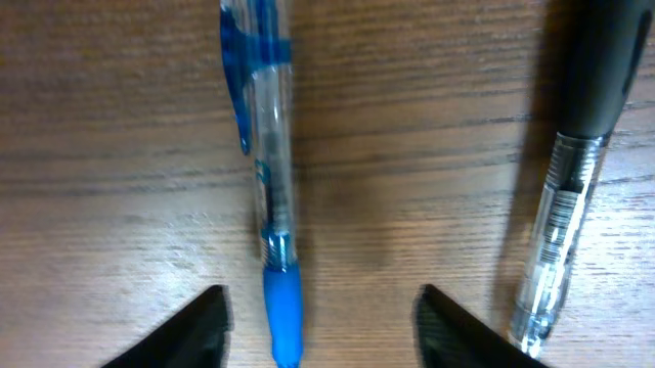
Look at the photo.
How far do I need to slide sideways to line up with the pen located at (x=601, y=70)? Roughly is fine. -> right 0.06 m
